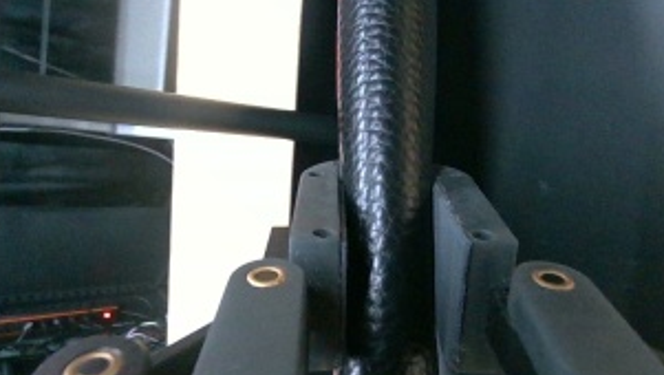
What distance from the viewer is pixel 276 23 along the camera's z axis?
0.275 metres

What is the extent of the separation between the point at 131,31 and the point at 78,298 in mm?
870

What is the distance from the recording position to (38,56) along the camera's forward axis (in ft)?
4.777

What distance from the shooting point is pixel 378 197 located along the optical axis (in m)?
0.095

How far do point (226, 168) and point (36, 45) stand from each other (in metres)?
1.473

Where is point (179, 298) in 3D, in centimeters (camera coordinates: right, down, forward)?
(-11.9, 8.7, 37.7)

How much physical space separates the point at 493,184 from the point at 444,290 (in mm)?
89

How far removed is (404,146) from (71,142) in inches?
65.47

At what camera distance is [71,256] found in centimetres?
154.2

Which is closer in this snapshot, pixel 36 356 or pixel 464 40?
pixel 464 40

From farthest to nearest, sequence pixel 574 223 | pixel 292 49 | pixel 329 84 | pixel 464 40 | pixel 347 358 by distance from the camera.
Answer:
pixel 292 49 > pixel 329 84 > pixel 464 40 > pixel 574 223 > pixel 347 358

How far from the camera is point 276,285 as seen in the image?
7.1 centimetres

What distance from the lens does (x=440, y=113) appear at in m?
0.182

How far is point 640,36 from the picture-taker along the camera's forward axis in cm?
12.9

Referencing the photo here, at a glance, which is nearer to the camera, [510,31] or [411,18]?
[411,18]

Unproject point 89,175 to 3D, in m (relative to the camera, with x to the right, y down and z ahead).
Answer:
(-0.788, -0.040, 1.556)

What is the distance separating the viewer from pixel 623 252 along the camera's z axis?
13.3 cm

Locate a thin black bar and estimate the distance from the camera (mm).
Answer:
(87,102), 139 mm

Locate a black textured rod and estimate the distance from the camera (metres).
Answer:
(387,78), 0.100 metres
